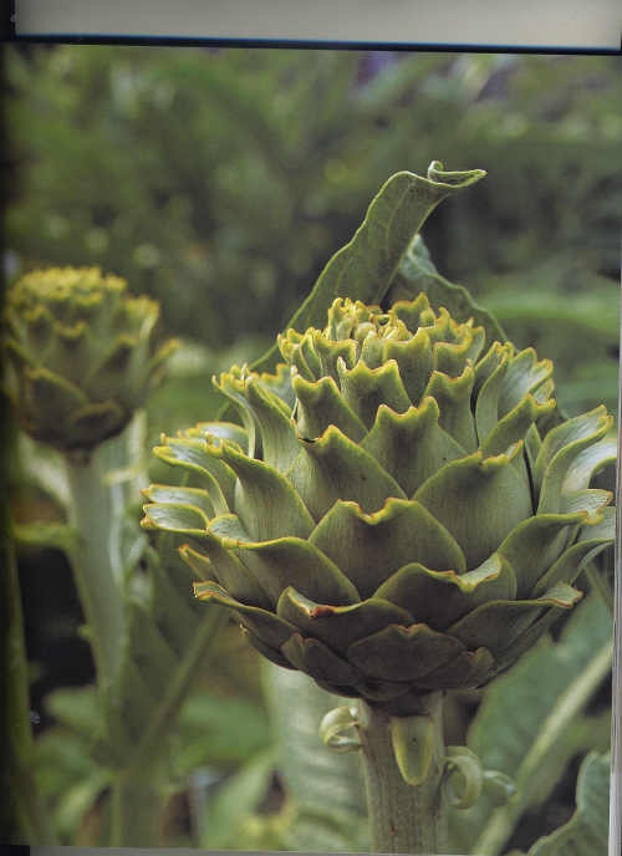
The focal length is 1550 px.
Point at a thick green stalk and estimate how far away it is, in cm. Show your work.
Location: (96, 562)
Opposite edges: (86, 460), (108, 684)
Apparent span = sqrt((108 - 86)^2 + (684 - 460)^2) = 225 px
Actual span: about 11.0 cm
Depth = focal length * actual span / apparent span = 1550 * 11.0 / 225 = 75.8 cm
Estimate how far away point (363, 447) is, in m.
0.598
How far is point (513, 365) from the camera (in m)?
0.635
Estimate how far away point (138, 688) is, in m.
0.741
